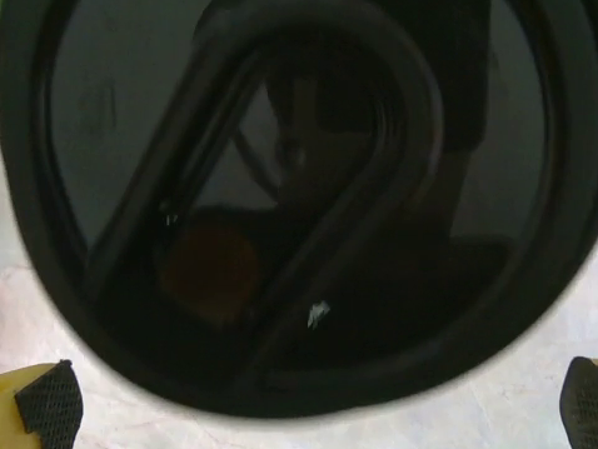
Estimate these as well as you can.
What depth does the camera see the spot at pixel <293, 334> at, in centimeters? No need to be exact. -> 6
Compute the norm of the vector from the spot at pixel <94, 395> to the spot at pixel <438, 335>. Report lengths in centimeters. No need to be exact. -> 21
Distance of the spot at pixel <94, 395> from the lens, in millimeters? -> 225
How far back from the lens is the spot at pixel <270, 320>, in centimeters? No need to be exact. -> 6
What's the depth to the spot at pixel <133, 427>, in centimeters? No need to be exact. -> 23
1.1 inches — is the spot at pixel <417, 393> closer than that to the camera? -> no
